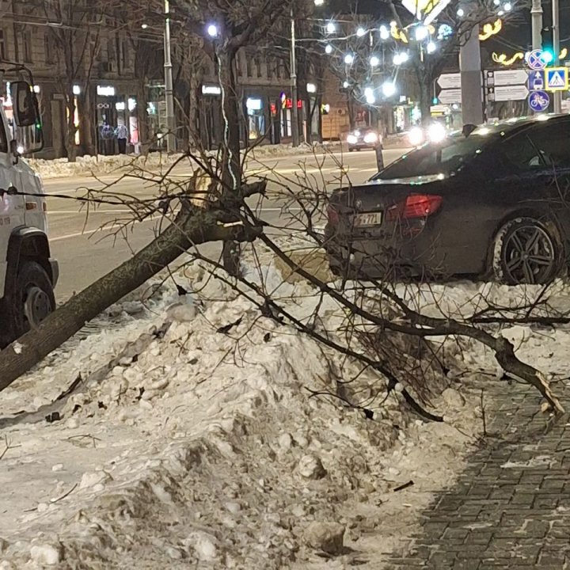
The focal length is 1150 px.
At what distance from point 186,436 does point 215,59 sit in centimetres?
611

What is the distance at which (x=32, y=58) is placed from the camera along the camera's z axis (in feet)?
183

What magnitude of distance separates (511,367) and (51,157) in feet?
176

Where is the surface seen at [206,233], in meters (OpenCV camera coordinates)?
(-0.46, -0.30, 6.74)

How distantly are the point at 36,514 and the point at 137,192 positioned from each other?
11011 mm

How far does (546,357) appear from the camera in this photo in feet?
26.9

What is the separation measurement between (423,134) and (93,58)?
32278mm

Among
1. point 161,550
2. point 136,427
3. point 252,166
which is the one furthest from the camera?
point 252,166

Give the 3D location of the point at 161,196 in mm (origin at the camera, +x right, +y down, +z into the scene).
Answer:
(-712, -511, 6641)

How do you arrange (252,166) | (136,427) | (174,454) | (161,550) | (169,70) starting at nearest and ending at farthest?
(161,550) < (174,454) < (136,427) < (252,166) < (169,70)

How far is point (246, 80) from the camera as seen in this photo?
76.6 meters

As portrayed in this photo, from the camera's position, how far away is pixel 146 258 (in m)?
6.63

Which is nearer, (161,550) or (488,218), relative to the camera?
(161,550)

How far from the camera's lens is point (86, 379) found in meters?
7.17

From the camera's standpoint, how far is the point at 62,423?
6.59 metres

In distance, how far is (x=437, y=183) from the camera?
10500 mm

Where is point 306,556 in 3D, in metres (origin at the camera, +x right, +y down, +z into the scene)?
(0.09, 1.13, 4.76)

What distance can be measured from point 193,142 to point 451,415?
2.27 meters

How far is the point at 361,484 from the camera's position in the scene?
576 cm

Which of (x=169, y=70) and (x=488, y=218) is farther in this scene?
(x=169, y=70)

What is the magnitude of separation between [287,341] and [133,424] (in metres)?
1.11

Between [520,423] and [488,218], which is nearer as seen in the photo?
[520,423]

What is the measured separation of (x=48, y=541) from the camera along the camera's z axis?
13.8ft
